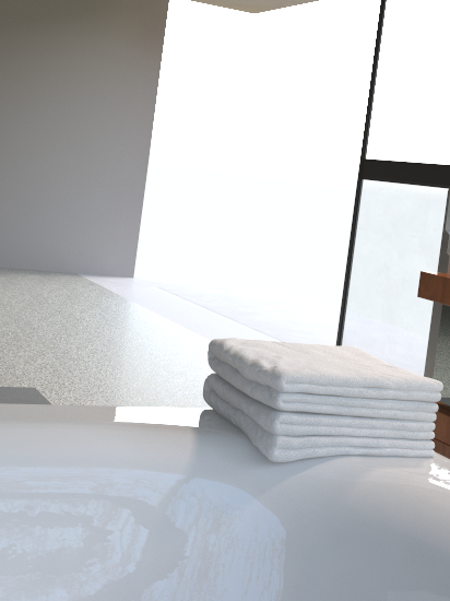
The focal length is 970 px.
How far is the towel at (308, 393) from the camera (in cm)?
170.6
